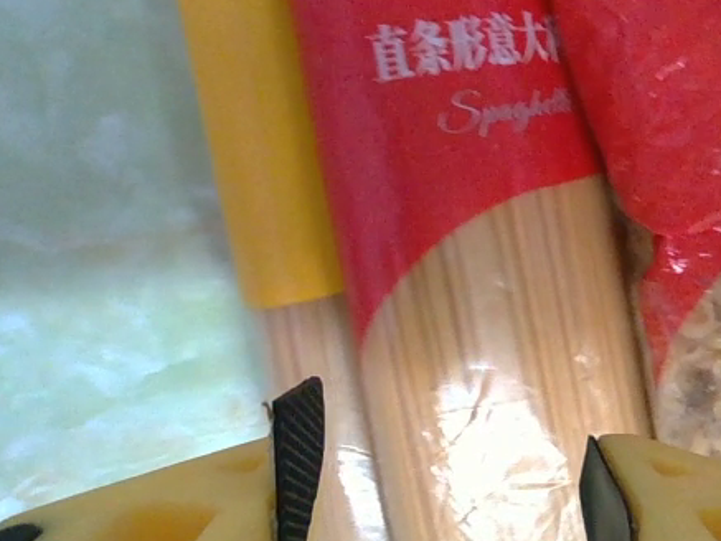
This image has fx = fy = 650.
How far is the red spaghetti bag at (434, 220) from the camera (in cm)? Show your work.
Physical size ≈ 6.7 cm
Opposite edges: (338, 238), (605, 190)
Size in the image = √((605 − 338)² + (238 − 190)²) = 271 px
Depth = focal length × physical size ÷ size in the image = 650 × 6.7 ÷ 271 = 16.1 cm
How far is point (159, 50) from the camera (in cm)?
17.2
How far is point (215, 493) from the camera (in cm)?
7.1
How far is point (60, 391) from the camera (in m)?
0.163
